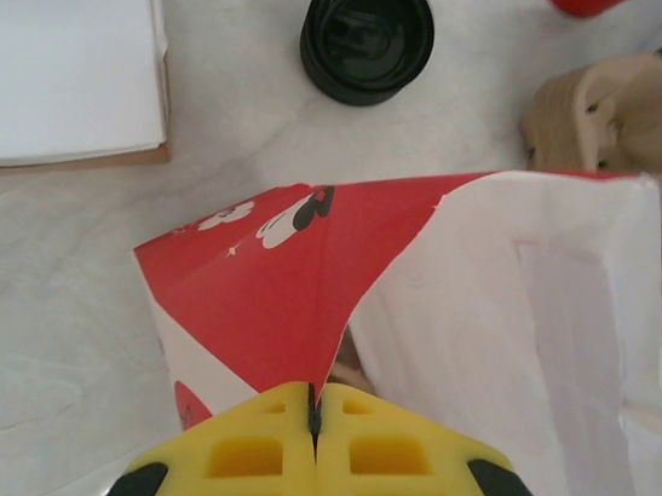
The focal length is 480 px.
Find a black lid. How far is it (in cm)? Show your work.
Pixel: (368, 29)
Endpoints: (308, 15), (428, 55)
Apparent span = √((428 - 308)² + (55 - 15)²) = 126 px
True span ≈ 8.8 cm
Depth = focal length × true span / apparent span = 480 × 8.8 / 126 = 33.5 cm
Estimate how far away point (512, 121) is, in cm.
41.7
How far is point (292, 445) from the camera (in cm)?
6.7
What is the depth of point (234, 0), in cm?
35.7
